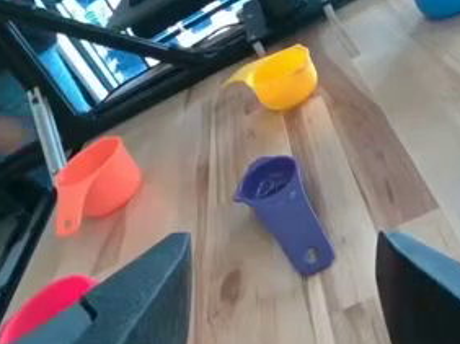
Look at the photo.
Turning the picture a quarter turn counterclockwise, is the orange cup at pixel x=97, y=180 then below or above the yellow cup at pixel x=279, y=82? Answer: below
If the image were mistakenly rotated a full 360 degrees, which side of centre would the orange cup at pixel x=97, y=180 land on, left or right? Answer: left
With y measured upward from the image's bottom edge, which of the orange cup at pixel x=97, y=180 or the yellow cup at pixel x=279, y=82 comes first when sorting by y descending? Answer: the yellow cup
